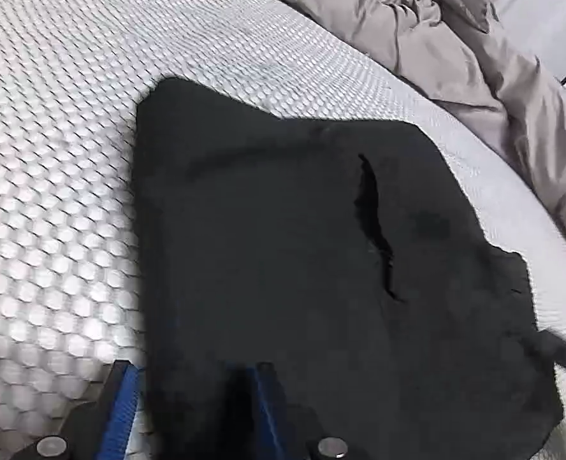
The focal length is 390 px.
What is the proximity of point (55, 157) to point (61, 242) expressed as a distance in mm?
53

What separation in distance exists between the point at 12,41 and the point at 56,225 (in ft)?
0.55

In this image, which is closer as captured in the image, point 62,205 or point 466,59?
point 62,205

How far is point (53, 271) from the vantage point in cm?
14.4

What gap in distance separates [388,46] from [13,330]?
641 mm

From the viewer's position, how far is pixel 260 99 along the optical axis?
32.0cm

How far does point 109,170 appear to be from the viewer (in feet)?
0.62

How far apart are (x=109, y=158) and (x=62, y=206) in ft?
0.14

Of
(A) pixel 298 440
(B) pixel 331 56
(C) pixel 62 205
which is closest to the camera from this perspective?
(A) pixel 298 440

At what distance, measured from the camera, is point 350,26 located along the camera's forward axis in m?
0.56

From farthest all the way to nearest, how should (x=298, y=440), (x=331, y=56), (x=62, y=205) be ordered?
1. (x=331, y=56)
2. (x=62, y=205)
3. (x=298, y=440)

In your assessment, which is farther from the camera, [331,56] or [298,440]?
[331,56]

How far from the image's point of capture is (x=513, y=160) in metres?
0.69

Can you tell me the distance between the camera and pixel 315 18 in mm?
545

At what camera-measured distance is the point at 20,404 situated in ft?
0.35

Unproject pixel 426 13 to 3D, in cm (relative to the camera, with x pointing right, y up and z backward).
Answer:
(29.1, 40.7, -63.0)

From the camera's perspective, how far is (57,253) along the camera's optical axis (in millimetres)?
149

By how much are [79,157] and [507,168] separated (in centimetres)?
79.7

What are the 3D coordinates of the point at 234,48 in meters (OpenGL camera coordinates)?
(-0.039, 0.177, -0.353)

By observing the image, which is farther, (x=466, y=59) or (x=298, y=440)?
(x=466, y=59)

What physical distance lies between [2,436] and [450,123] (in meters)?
0.71

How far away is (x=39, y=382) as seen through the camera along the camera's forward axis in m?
0.12

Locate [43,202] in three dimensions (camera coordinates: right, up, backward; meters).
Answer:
(-0.109, 0.015, -0.158)
